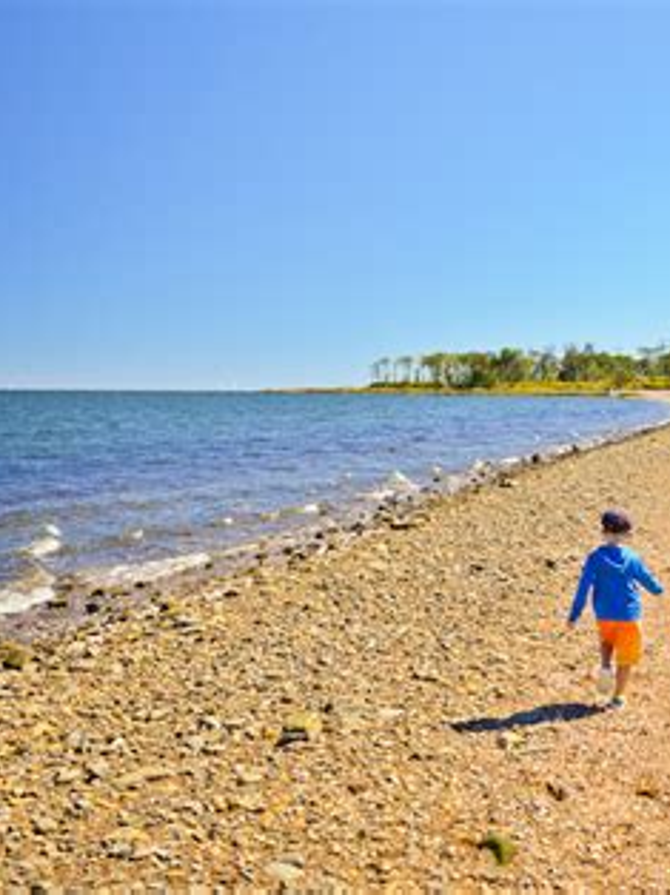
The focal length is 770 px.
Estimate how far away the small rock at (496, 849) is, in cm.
555.9
